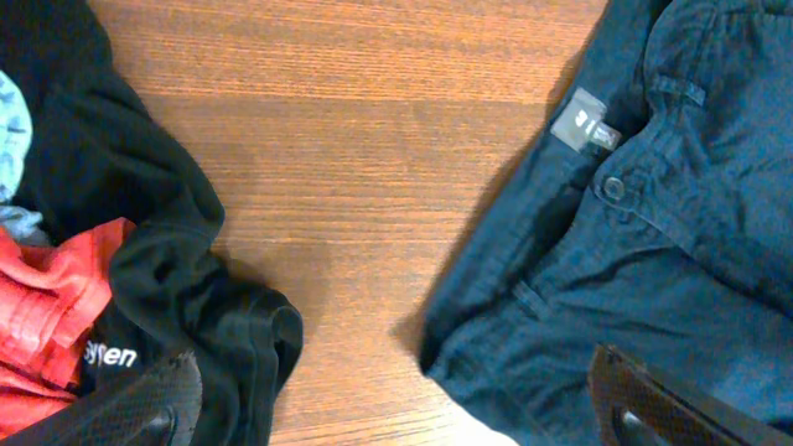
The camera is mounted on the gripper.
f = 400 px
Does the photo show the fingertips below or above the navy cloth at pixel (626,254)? below
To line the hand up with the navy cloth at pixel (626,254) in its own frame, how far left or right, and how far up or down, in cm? 18.4cm to the right; 9.2cm down
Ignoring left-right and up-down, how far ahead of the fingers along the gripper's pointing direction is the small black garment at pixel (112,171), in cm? approximately 16.1cm
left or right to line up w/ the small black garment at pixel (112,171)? left
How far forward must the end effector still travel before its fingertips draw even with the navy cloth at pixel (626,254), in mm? approximately 208mm
